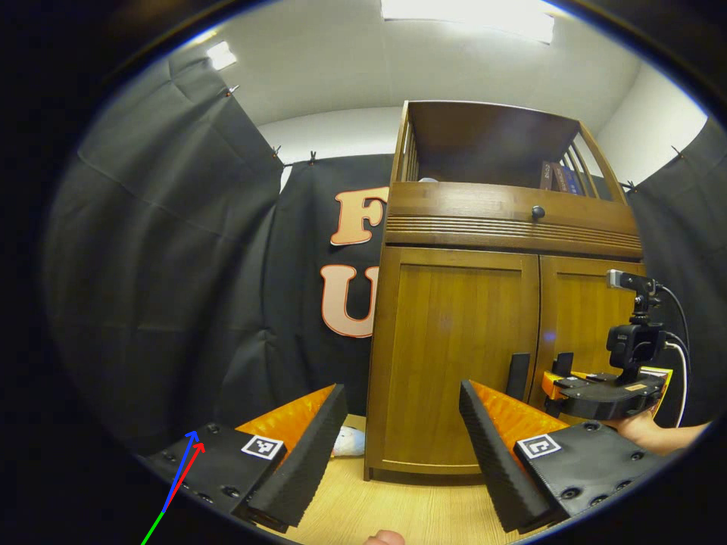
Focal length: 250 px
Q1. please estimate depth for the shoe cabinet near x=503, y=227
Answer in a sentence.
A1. From where the picture was taken, the shoe cabinet near x=503, y=227 is about 37.6cm away.

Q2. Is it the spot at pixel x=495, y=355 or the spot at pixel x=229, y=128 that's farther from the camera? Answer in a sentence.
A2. Depth comparison of the spot at pixel x=495, y=355 and the spot at pixel x=229, y=128: the farther is the spot at pixel x=229, y=128.

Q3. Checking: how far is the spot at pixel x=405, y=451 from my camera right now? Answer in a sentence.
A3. From the viewpoint of this photo, the spot at pixel x=405, y=451 is 34.1cm away.

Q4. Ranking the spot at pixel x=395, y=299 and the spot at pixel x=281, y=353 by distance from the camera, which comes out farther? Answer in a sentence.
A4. Of the two, the spot at pixel x=395, y=299 and the spot at pixel x=281, y=353, the farther is the spot at pixel x=281, y=353.

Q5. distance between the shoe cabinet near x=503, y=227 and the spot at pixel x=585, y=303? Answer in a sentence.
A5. The Euclidean distance from the shoe cabinet near x=503, y=227 to the spot at pixel x=585, y=303 measures 22.5cm.

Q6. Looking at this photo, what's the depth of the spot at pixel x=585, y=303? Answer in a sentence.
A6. By my estimate, the spot at pixel x=585, y=303 is 28.8cm from the camera.

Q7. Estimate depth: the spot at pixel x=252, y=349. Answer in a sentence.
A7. The z-distance from the camera to the spot at pixel x=252, y=349 is 85.5cm.

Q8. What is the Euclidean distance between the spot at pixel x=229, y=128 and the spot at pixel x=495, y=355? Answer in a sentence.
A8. Measured point to point, the spot at pixel x=229, y=128 and the spot at pixel x=495, y=355 are 111.0cm apart.

